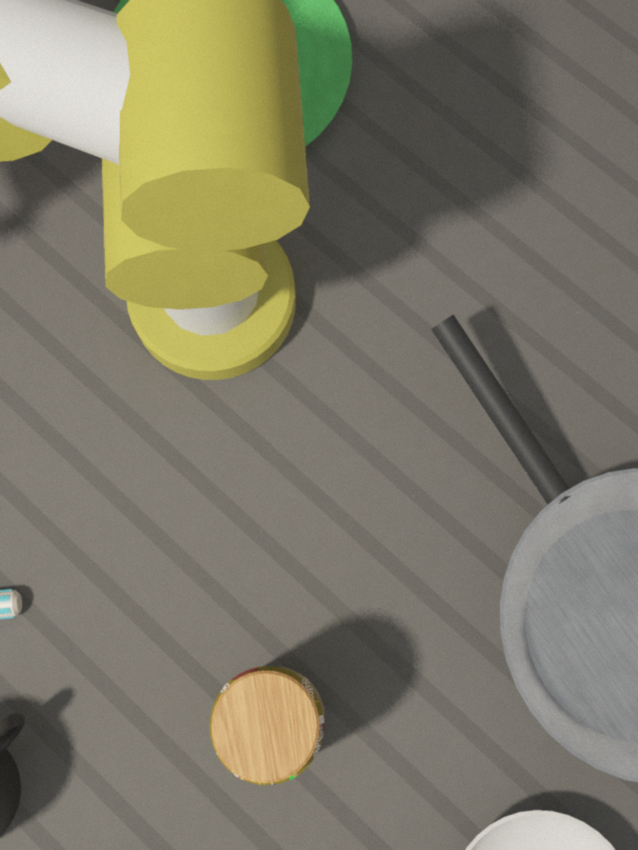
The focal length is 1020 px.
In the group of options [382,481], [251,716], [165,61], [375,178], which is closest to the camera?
[165,61]

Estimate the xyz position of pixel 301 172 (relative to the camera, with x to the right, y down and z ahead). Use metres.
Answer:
(-0.010, -0.144, 0.582)

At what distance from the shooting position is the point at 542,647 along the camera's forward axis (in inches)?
32.33

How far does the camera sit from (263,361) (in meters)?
0.877

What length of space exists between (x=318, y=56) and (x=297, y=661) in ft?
1.782

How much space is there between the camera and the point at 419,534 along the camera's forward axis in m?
0.847

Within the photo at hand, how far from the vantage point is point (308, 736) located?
0.681m

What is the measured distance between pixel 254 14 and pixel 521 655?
510 millimetres

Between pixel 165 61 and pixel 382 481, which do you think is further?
pixel 382 481

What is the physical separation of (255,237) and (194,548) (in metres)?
0.314

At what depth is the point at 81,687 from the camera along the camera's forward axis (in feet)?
2.692

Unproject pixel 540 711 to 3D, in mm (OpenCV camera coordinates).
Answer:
(168, 218, 776)

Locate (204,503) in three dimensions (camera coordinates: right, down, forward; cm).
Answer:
(-9.6, 6.6, 85.5)

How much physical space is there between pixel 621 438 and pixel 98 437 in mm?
444

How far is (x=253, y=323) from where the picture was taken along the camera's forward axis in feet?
2.805

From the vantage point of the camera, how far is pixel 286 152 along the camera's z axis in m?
0.567

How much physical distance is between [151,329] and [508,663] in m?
0.394

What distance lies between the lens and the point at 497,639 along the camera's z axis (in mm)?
827

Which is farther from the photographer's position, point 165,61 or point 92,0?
point 92,0

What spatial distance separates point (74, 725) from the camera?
2.670 feet

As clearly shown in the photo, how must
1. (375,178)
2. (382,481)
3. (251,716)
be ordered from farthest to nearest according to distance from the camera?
(375,178)
(382,481)
(251,716)

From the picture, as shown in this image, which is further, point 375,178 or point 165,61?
point 375,178

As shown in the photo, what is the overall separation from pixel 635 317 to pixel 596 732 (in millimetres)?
352
